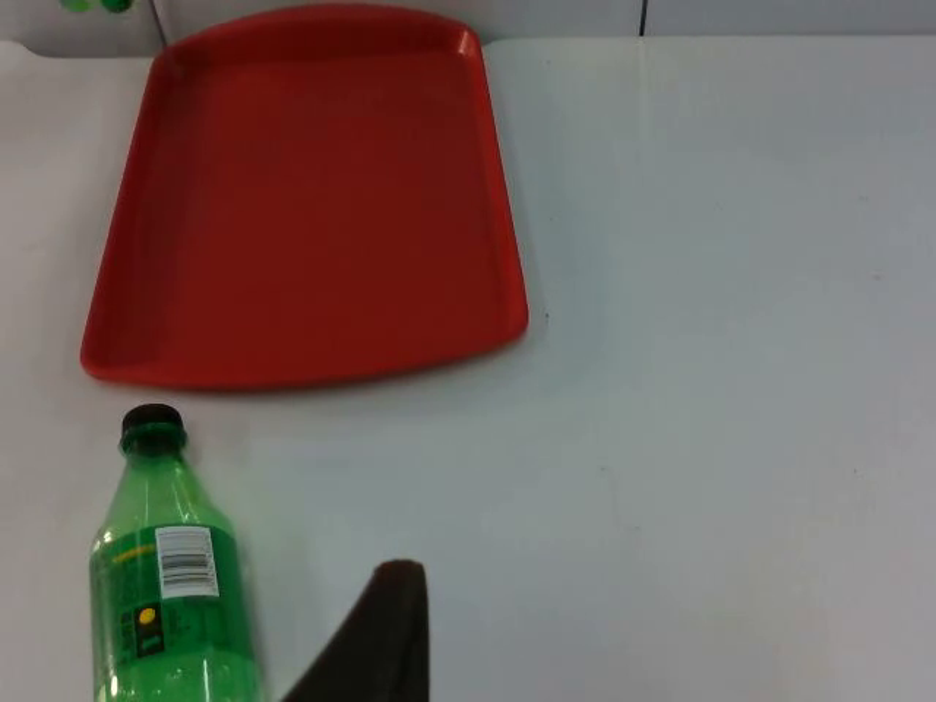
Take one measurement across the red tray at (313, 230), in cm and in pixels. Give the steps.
True size: about 26.0 cm
Opposite edges: (111, 227), (501, 165)
Size in the image = sqrt((501 - 111)^2 + (227 - 165)^2) = 395 px
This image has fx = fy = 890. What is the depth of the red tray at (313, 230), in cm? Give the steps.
Depth = focal length * true size / size in the image = 890 * 26.0 / 395 = 58.6 cm
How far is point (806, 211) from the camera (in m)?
0.582
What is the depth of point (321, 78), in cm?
70.7
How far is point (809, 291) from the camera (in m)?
0.535
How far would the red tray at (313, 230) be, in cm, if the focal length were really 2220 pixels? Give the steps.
Depth = focal length * true size / size in the image = 2220 * 26.0 / 395 = 146.1 cm
